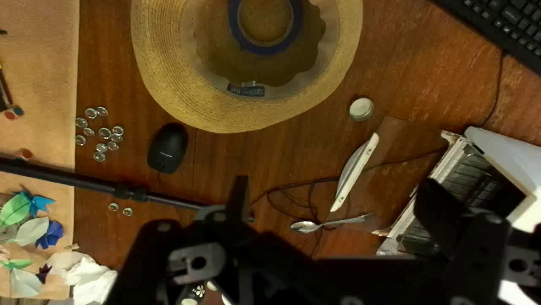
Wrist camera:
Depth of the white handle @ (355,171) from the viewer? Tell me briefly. The depth of the white handle @ (355,171) is 60.2 centimetres.
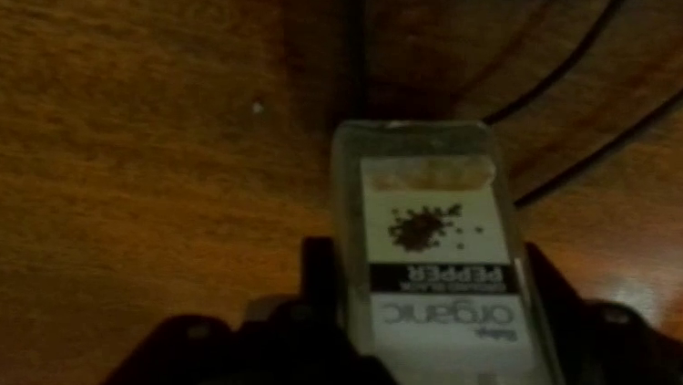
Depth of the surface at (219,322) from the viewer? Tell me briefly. The depth of the surface at (219,322) is 11.9 centimetres.
